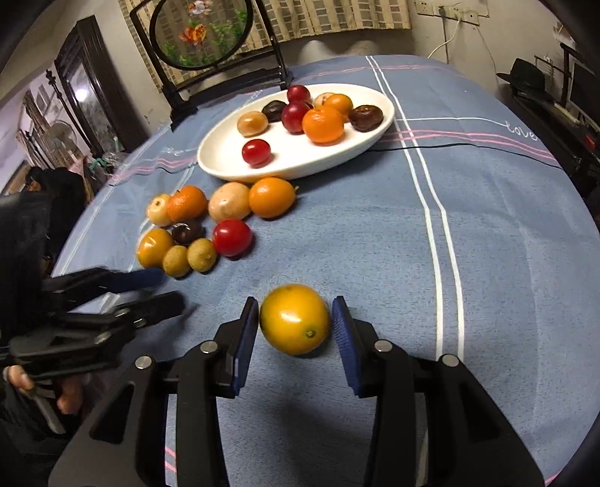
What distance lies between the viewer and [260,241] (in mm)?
187

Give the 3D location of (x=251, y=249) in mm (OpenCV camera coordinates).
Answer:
(-37, 4, 184)

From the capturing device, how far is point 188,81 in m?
0.993

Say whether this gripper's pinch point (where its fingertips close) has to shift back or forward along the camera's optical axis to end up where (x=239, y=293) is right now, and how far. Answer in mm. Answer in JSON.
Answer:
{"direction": "forward", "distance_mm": 33}

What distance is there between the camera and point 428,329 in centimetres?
11.0

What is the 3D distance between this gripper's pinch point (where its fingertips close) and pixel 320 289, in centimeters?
2.4

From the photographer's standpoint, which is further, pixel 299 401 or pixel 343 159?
pixel 343 159

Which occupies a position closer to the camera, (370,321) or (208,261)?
(370,321)

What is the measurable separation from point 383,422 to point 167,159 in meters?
0.483

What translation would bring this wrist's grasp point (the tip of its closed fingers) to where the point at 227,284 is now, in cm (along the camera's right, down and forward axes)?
(-5.4, -0.6, 4.1)

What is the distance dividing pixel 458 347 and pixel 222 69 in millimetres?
696

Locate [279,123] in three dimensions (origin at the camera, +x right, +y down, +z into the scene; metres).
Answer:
(-0.026, -0.182, 0.311)

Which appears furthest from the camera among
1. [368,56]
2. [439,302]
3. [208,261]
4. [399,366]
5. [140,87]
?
[140,87]

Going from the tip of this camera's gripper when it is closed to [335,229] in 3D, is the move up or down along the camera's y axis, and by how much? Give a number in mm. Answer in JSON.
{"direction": "up", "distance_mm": 48}

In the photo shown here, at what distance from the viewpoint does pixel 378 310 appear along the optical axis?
0.420 feet

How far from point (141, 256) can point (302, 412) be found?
18.8 cm

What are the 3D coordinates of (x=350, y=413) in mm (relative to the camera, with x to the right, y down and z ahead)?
(29, 91, 97)

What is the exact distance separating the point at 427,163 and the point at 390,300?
0.143 metres

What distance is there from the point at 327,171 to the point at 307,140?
73 millimetres

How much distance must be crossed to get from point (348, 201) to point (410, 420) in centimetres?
16.5

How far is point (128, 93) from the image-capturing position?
1071mm

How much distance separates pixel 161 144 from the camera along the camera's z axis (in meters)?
0.484

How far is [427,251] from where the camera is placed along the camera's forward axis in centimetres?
13.7

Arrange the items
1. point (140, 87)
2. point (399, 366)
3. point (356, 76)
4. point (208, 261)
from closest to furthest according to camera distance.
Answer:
1. point (399, 366)
2. point (208, 261)
3. point (356, 76)
4. point (140, 87)

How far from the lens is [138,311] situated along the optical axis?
0.117 metres

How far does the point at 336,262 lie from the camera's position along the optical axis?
15.6 cm

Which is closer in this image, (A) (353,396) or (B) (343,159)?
(A) (353,396)
